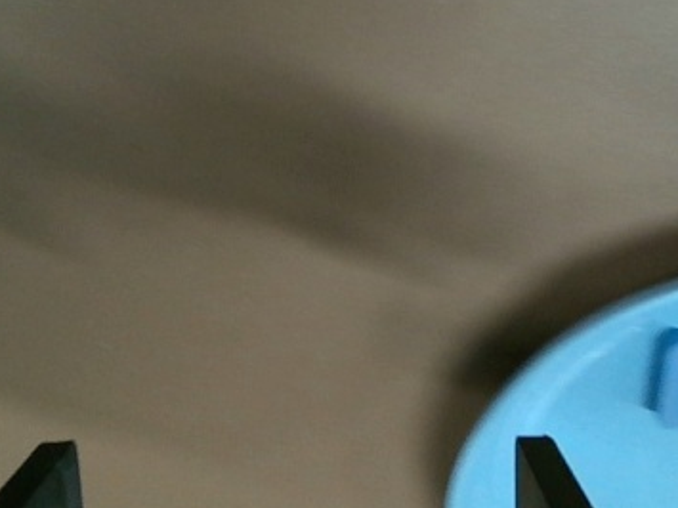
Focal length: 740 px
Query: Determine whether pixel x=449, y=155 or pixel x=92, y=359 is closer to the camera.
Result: Pixel x=449, y=155.
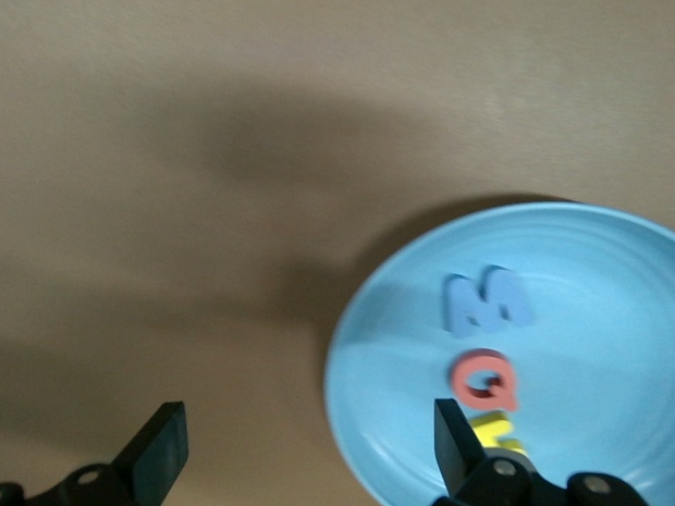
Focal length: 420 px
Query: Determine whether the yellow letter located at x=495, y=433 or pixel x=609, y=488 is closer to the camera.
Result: Pixel x=609, y=488.
